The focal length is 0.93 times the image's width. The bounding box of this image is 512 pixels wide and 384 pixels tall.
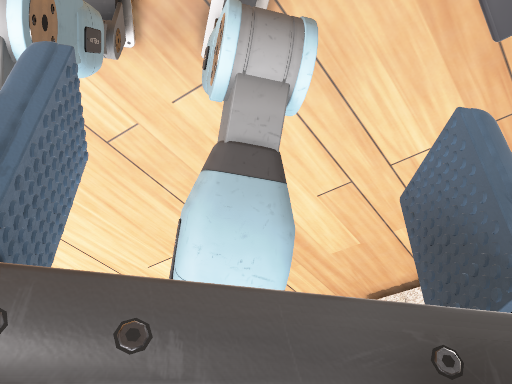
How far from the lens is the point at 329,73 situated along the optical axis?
1230mm

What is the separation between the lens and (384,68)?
1218 mm

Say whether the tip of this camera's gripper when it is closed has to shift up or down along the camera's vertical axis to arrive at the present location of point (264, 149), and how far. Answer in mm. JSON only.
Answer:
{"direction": "up", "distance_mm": 36}

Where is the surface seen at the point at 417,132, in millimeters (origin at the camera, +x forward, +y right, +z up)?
(1381, 467, 172)

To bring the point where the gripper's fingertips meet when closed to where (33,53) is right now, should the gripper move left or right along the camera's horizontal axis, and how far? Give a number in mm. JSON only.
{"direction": "left", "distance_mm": 50}

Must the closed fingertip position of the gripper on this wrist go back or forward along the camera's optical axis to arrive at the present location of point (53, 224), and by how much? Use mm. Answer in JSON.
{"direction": "back", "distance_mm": 21}

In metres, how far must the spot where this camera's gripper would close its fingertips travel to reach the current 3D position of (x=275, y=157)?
0.456

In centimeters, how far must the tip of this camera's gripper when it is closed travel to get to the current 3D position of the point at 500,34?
26.4

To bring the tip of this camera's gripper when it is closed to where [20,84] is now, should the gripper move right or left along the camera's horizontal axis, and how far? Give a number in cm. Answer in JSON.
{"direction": "left", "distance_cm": 4.9}

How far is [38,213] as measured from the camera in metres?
0.098

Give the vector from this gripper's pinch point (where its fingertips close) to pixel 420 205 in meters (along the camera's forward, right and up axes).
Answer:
(0.005, 0.045, -0.020)

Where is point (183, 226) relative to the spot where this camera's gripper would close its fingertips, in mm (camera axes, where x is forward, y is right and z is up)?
(424, -86, -56)

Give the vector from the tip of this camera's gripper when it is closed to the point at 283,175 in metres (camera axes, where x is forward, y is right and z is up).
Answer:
(0.453, 0.032, 0.004)

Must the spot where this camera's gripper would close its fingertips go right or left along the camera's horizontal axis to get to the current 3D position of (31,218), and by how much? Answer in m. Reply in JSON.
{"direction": "left", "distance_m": 0.046}

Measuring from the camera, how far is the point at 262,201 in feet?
1.821

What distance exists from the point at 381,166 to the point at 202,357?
1.485m

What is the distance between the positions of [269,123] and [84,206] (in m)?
1.222

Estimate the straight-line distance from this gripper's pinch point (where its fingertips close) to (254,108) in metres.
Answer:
0.461

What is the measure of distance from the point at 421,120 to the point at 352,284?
909mm

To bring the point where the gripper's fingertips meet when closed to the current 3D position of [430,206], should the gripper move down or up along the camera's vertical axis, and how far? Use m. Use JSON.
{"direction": "down", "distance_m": 0.020}
